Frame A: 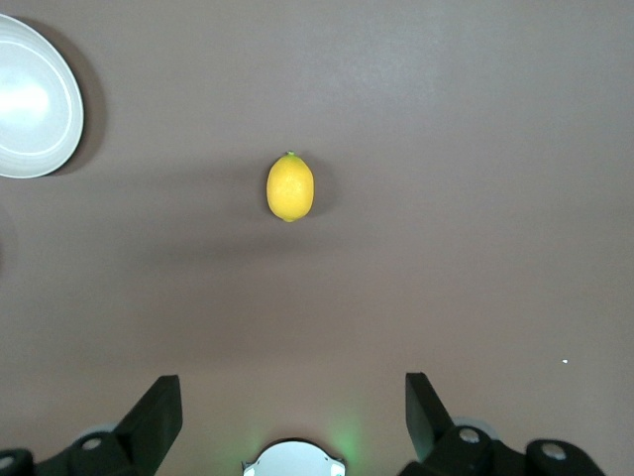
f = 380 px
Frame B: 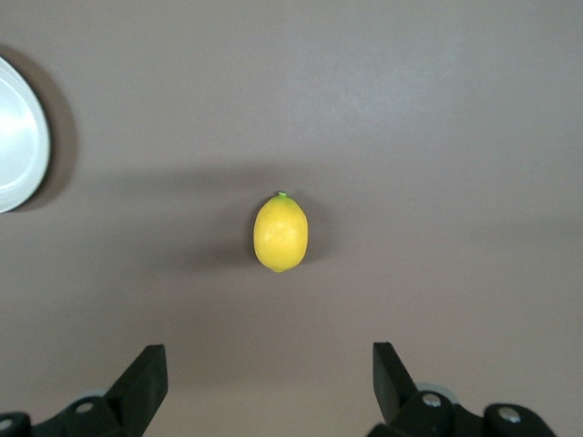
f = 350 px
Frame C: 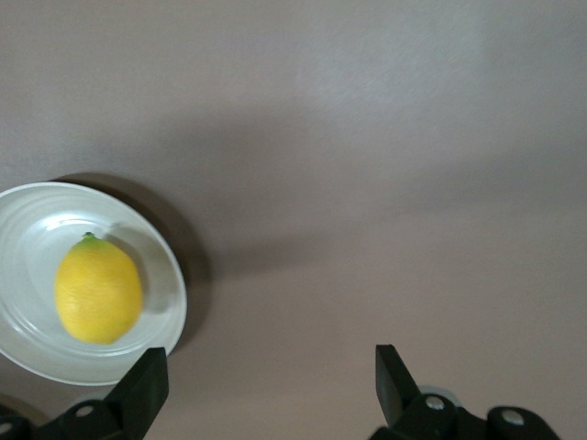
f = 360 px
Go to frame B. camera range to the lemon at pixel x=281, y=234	0.375 metres
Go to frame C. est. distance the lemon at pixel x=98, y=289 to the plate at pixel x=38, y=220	0.089 metres
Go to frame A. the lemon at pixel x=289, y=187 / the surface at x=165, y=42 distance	0.247 metres
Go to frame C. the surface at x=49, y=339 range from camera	0.334 metres
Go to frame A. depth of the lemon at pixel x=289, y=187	0.480 metres
